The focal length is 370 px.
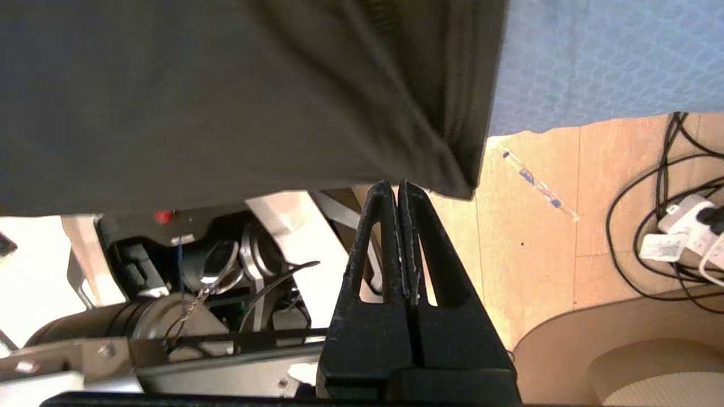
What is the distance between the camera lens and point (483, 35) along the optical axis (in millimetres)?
135

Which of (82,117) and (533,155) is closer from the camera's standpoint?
(82,117)

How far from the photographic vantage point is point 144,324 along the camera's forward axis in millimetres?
388

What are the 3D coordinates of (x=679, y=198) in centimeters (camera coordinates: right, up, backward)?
(62.1, 1.4, -70.4)

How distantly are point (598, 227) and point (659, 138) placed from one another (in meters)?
0.201

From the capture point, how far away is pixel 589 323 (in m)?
0.849

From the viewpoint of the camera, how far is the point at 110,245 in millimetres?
621

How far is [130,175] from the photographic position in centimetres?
20.0

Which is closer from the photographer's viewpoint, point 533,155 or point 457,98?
point 457,98

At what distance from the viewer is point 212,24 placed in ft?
0.423

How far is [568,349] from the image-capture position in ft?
2.914

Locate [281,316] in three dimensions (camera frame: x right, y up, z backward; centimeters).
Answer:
(-14.5, -20.2, -66.2)

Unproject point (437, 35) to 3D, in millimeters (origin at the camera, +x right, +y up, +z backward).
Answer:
(29, 64, -138)

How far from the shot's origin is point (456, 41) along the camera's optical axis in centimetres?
13.8

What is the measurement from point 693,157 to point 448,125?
0.768 meters

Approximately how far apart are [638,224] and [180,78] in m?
0.882

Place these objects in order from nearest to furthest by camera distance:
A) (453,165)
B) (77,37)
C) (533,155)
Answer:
(77,37) < (453,165) < (533,155)

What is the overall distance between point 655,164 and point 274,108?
794 mm

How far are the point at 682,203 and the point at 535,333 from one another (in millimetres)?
417

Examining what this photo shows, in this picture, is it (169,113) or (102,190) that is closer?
(169,113)

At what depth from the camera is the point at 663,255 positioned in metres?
0.729

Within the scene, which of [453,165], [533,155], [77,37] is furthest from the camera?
[533,155]

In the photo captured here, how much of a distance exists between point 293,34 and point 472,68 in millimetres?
71
